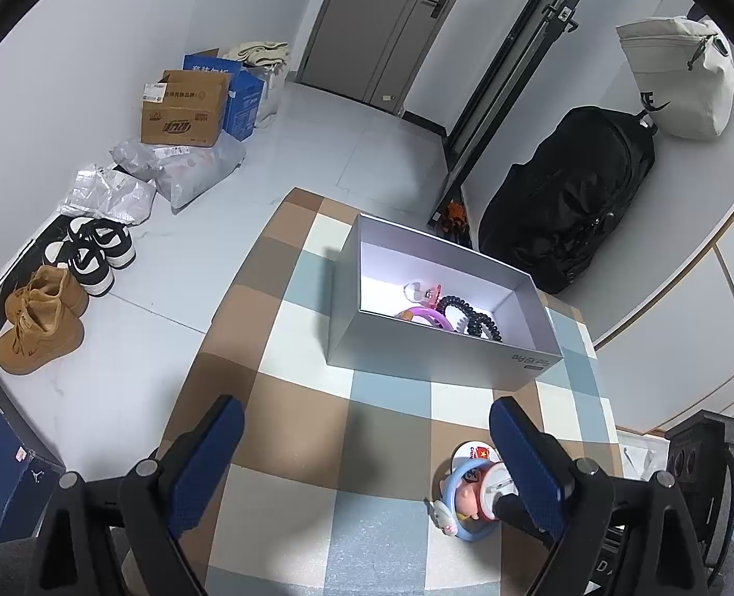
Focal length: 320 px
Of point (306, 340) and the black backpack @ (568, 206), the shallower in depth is point (306, 340).
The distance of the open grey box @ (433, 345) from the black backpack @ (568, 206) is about 447 mm.
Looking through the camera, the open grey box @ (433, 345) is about 200 mm away.
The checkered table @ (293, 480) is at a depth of 157 mm.
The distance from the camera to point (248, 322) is 212 mm.
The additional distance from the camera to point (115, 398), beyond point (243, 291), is 237 mm.
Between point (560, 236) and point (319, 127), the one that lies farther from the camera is point (319, 127).
